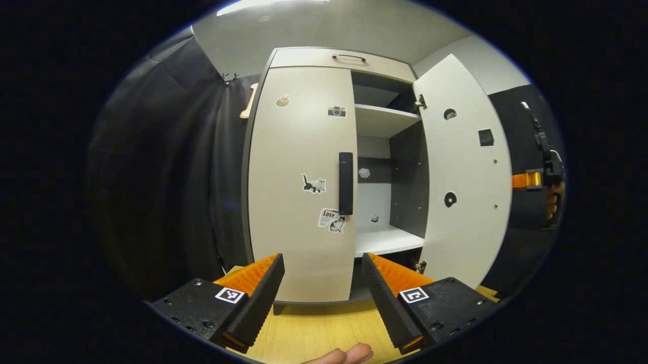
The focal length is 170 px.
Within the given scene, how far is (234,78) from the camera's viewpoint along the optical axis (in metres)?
0.710

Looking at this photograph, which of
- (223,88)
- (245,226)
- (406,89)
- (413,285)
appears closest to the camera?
(413,285)

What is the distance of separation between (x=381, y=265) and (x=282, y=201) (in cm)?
27.1

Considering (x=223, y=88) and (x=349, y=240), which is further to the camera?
(x=223, y=88)

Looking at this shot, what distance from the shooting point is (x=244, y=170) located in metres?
0.328

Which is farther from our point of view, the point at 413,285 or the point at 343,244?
the point at 343,244

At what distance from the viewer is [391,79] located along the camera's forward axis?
1.281 feet

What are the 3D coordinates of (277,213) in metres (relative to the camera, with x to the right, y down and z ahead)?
(-0.103, 0.073, 0.342)

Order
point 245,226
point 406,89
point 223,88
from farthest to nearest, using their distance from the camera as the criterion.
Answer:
1. point 223,88
2. point 406,89
3. point 245,226

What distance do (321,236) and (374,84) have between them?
56.5cm

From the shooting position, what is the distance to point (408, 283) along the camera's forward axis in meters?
0.078

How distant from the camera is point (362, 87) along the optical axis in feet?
1.542

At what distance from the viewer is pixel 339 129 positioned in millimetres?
358

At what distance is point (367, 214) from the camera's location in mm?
674

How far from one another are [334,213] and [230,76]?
1.121 metres

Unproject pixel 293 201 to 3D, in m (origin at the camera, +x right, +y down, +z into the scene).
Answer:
(-0.066, 0.042, 0.346)

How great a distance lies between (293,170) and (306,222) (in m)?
0.134

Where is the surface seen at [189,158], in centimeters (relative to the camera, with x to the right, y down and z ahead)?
(-60.5, -13.3, 53.2)

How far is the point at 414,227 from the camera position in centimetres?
47.3

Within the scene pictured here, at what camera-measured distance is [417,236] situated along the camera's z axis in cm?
44.8

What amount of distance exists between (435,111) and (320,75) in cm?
33.9

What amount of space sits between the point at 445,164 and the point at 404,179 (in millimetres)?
241

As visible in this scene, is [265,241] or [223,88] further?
[223,88]
